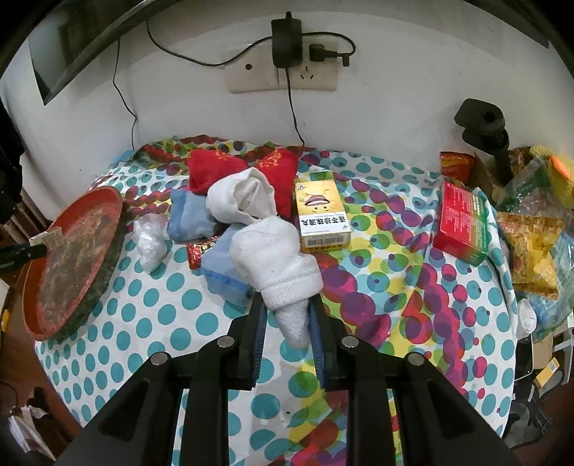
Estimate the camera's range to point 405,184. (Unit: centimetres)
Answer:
approx. 28.7 cm
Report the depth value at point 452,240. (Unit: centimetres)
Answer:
approx. 19.9 cm
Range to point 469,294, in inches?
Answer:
approx. 7.1 in
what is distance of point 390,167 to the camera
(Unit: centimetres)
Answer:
approx. 31.5 cm
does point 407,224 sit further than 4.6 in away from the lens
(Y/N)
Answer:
Y
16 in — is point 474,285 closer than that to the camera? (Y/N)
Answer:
Y
